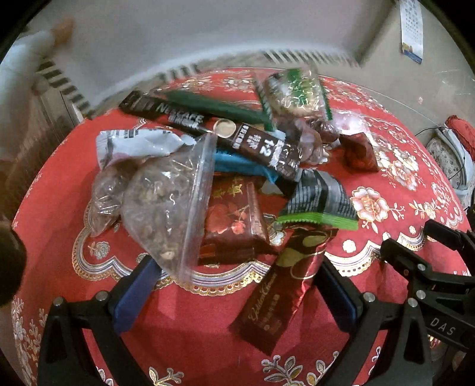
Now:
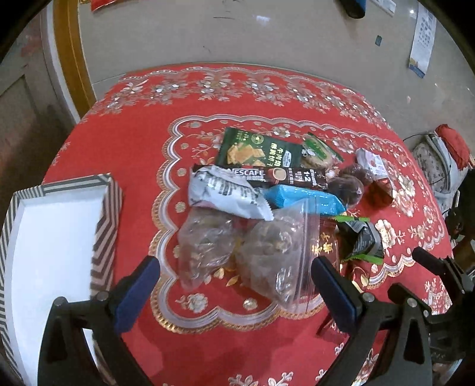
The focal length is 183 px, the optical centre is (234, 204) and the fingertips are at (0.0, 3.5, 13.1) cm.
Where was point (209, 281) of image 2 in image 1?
[115, 231]
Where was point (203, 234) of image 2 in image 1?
[101, 183]
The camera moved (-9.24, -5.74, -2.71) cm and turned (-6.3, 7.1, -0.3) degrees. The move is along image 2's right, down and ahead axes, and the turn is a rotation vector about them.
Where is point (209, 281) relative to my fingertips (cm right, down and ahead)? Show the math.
In image 1: (115, 231)
Lens distortion: too large to triangulate
Depth ≈ 14.4 cm
Right of the camera ≈ -2.1 cm
Down from the camera ≈ 6.5 cm
Offset = (right, down, depth) - fingertips = (-2.1, 6.5, 14.4) - (0.0, 3.5, 13.1) = (-2.1, 3.0, 1.3) cm
Between the fingers? no
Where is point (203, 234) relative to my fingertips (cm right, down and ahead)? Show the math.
In image 1: (101, 183)
Lens distortion: too large to triangulate
Depth ≈ 13.6 cm
Right of the camera = (x - centre x) × depth / focal length = (203 - 234) × 13.6 / 183 = -2.3 cm
Down from the camera = (y - centre y) × depth / focal length = (234 - 204) × 13.6 / 183 = 2.2 cm
Offset = (right, down, depth) - fingertips = (-2.3, 2.2, 13.6) - (0.0, 3.5, 13.1) = (-2.3, -1.3, 0.5) cm
Between the fingers? maybe
